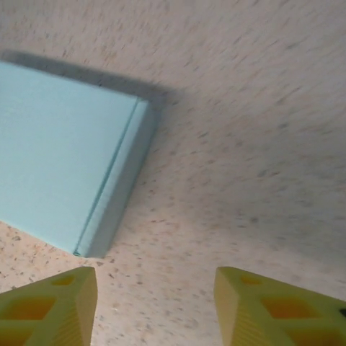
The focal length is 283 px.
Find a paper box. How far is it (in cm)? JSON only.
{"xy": [28, 151], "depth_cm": 18.4}
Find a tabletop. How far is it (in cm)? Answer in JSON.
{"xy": [265, 144], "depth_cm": 19.3}
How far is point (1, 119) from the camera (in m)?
0.194
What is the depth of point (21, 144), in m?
0.186
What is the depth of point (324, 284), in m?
0.169
